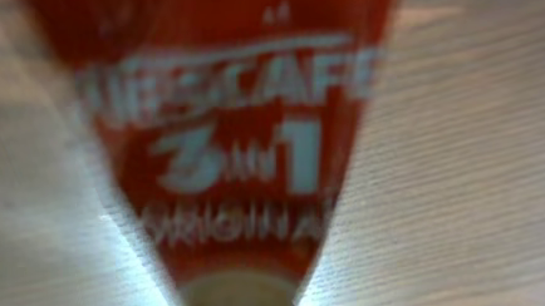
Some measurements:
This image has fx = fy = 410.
How far into the scene is point x=417, y=248, counting from the camera? In cm, please.
Answer:
approx. 21.6 centimeters
is the camera less than 8 centimeters away from point x=440, y=50
Answer:
no
How distant is point x=408, y=225 from point x=440, y=50? In cm, please.
Answer:
approx. 8.5 centimeters
Note to self: check how much farther point x=480, y=161 is from the camera than point x=121, y=117. In cm, please.
Answer:
approx. 4.3 centimeters
I need to know which of point x=89, y=179 and point x=408, y=225 is farther from the camera.
Answer:
point x=408, y=225
